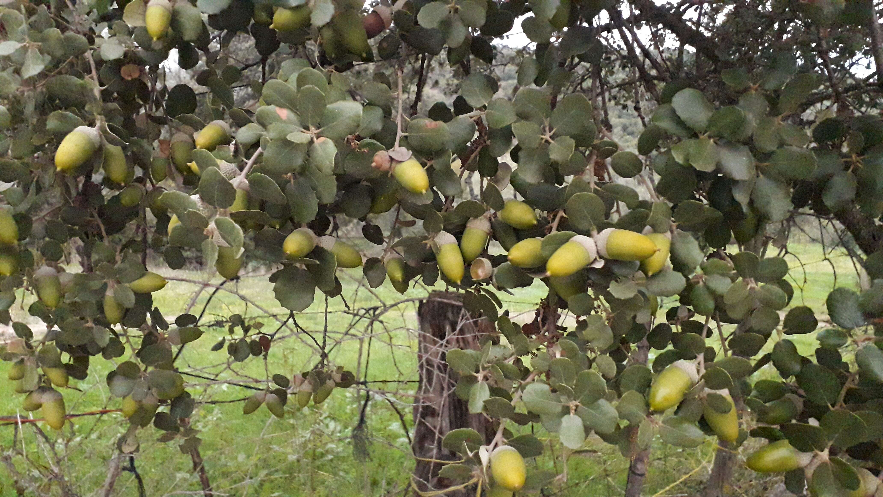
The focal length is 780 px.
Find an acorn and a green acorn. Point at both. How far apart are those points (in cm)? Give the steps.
Acorn: at (777, 458), depth ~ 38.7 cm
Green acorn: at (624, 245), depth ~ 34.8 cm
Offset across the image ~ 13.5 cm
Depth offset = 38.7 - 34.8 = 3.9 cm
Total distance = sqrt(offset across the image**2 + depth offset**2) = sqrt(13.5**2 + 3.9**2) = 14.1 cm
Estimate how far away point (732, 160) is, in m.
0.369
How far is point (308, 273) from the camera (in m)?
0.377
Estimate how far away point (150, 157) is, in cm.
44.8
